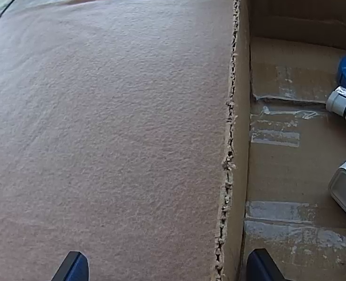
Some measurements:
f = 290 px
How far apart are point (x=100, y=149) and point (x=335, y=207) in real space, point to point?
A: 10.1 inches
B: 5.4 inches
B: 5.4 inches
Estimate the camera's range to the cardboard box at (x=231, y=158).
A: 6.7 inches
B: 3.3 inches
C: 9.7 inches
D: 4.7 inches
B: 3.3 inches
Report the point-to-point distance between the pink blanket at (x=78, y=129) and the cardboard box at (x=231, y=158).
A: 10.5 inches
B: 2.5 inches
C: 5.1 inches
C: 5.1 inches
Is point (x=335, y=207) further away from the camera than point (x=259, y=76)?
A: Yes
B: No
B: No
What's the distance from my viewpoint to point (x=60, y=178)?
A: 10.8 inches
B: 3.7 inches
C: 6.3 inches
C: 6.3 inches
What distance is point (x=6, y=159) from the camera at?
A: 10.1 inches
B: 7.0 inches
B: 7.0 inches
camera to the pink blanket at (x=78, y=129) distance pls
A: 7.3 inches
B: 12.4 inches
A: 7.3 inches
